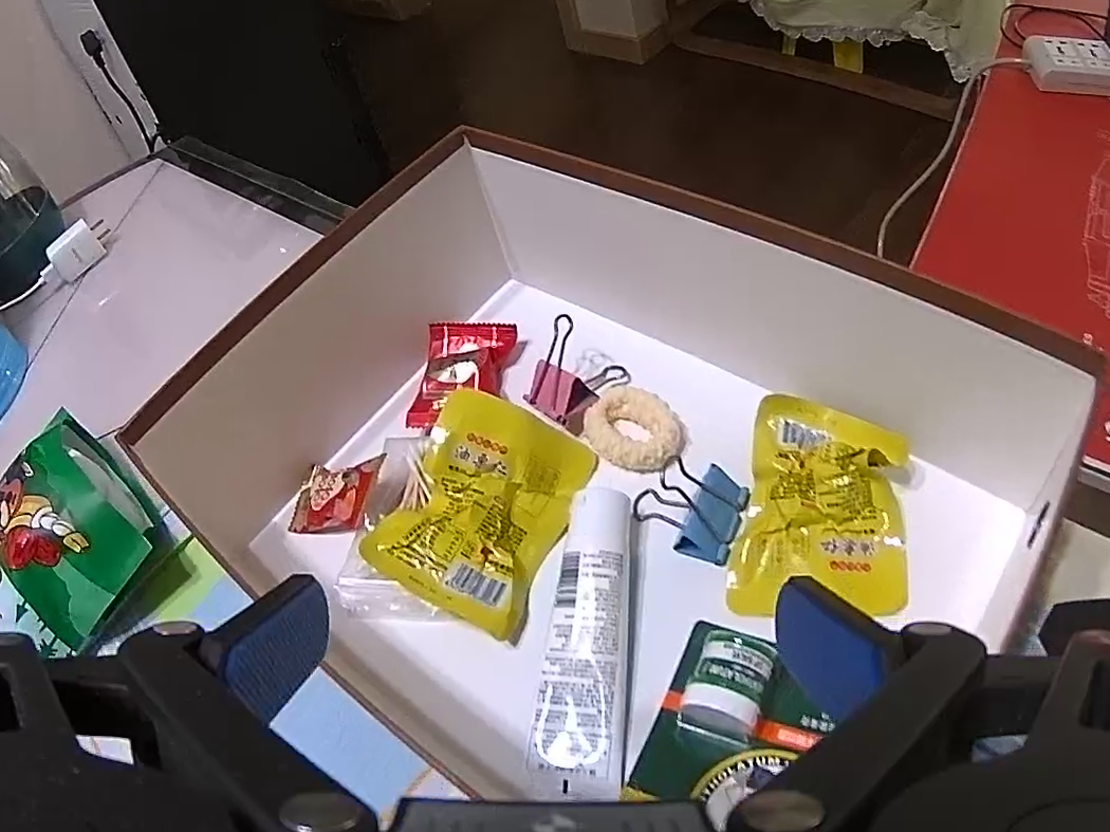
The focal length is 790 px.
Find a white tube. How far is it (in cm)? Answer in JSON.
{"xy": [590, 632], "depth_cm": 32.4}
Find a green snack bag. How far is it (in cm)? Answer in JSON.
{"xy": [61, 523], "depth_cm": 36.3}
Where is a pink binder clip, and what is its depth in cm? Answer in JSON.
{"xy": [563, 384], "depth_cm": 40.7}
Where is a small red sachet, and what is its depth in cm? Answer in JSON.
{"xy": [330, 498], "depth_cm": 38.5}
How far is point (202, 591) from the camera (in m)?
0.397
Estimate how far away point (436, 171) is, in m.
0.408
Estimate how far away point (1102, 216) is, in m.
0.549
